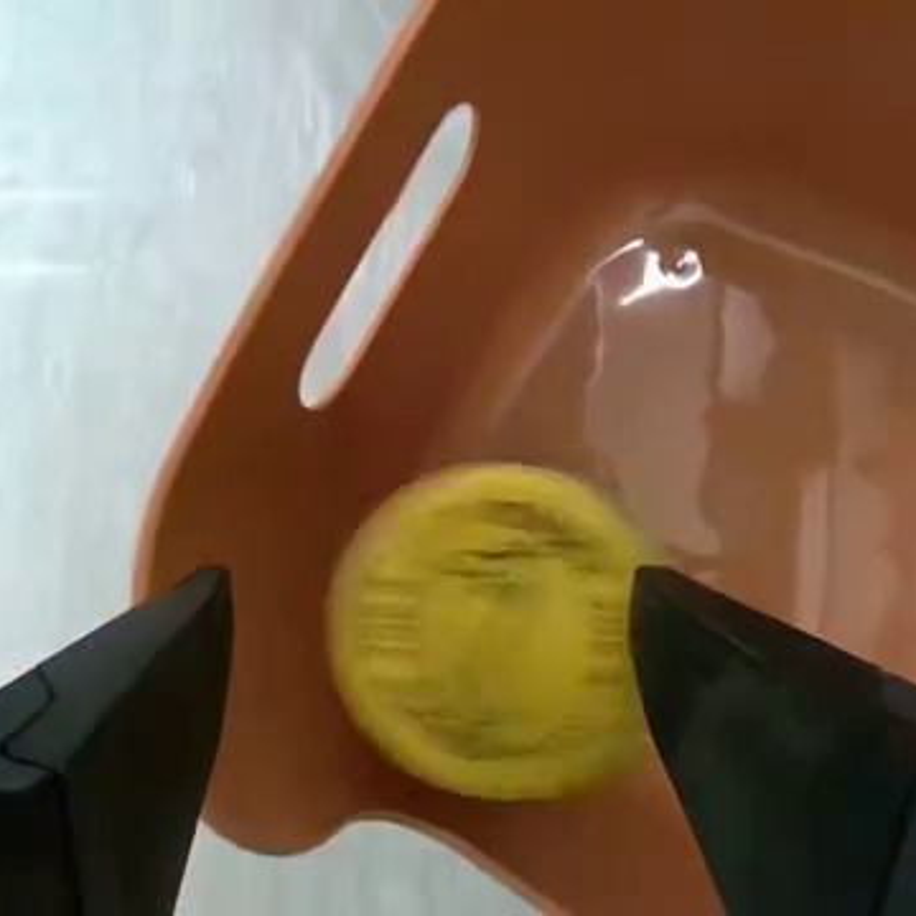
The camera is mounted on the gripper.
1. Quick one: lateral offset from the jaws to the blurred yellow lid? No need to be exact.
1 centimeter to the right.
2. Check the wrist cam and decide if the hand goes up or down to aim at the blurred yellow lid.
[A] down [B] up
A
